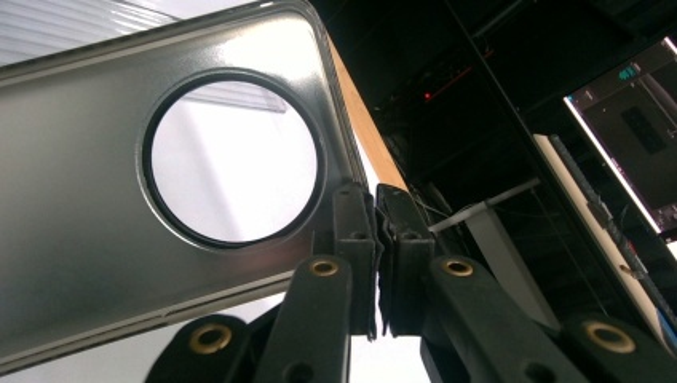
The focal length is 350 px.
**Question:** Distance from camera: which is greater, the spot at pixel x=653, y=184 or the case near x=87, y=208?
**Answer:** The spot at pixel x=653, y=184.

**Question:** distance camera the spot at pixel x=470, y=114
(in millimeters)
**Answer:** About 1695 millimeters.

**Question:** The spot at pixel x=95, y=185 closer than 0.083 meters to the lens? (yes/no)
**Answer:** No.

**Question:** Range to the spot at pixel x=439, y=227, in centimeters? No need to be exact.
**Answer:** About 170 centimeters.

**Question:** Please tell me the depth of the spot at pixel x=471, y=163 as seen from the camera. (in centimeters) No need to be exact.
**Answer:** About 183 centimeters.

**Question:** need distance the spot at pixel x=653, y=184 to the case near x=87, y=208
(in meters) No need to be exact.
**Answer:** About 1.65 meters.

